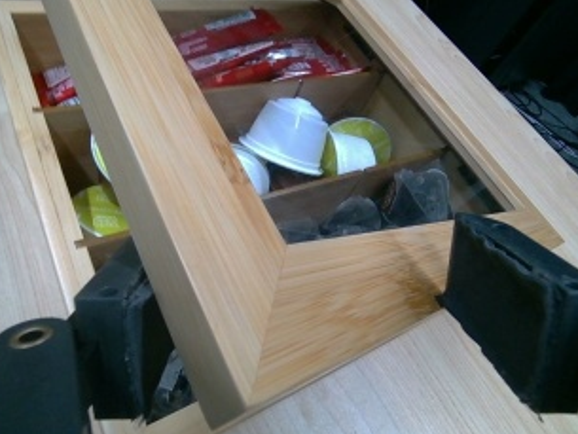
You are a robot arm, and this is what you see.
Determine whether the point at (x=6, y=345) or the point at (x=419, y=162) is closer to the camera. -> The point at (x=6, y=345)
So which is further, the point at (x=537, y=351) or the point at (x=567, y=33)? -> The point at (x=567, y=33)
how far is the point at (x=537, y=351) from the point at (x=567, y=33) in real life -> 199.4 cm
